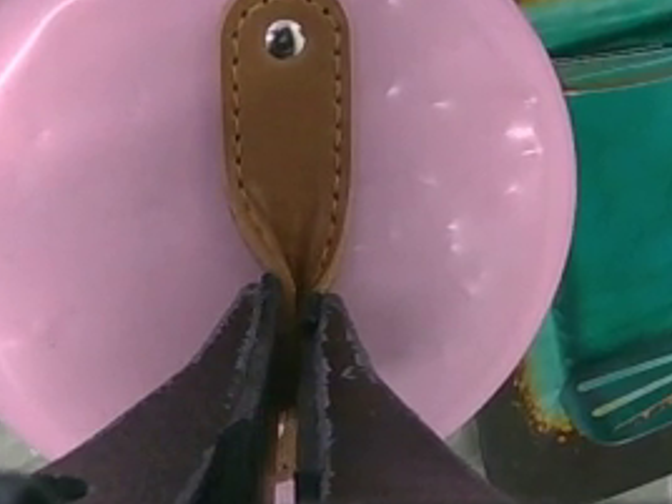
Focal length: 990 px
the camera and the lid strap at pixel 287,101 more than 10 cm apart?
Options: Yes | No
Yes
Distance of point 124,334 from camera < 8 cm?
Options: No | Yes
No
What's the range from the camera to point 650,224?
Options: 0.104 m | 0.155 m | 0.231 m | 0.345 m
0.345 m
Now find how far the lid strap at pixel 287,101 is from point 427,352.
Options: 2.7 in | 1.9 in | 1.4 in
1.9 in
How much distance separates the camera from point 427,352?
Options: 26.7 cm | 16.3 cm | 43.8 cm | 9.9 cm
16.3 cm
